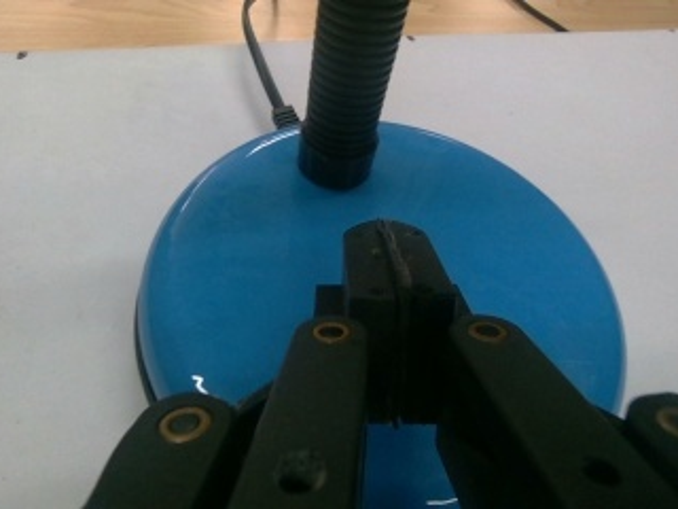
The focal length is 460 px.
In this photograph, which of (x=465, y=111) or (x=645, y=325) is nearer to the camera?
(x=645, y=325)

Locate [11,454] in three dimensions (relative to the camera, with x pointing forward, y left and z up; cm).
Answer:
(10.9, 7.9, -4.8)

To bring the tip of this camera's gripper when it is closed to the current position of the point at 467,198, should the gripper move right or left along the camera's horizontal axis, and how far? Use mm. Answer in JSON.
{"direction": "right", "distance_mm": 32}

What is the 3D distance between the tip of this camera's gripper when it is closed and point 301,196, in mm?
39

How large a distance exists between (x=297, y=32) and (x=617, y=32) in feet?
0.702

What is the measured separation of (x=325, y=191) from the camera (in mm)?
141

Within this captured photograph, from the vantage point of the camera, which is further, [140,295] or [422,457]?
[140,295]

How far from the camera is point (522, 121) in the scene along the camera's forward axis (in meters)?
0.226

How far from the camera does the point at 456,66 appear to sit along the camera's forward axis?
0.251 m

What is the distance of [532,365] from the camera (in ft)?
0.210

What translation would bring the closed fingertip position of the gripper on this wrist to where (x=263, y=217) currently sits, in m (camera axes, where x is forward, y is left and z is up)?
(0.021, 0.030, 0.013)

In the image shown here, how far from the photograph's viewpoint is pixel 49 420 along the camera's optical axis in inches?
4.51

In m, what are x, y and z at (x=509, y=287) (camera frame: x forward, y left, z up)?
(0.126, -0.046, -0.009)

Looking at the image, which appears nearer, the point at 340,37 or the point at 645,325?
the point at 340,37

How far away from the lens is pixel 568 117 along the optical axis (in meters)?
0.234

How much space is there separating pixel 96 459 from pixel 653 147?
26.4 cm

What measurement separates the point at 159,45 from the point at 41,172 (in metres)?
0.108

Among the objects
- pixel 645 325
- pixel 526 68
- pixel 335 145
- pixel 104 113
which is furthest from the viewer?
pixel 526 68

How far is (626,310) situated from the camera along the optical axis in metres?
0.160

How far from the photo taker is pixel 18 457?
109 mm

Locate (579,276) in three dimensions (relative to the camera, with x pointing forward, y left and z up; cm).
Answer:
(13.2, -6.9, -0.6)

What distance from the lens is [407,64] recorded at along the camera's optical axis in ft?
0.811

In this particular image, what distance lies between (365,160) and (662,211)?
0.466 feet

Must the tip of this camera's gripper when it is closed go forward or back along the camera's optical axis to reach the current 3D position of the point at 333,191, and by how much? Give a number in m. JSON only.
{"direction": "forward", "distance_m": 0.030}

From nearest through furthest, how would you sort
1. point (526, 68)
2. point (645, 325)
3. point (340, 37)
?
point (340, 37) < point (645, 325) < point (526, 68)

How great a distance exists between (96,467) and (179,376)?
0.033 m

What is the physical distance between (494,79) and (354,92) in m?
0.157
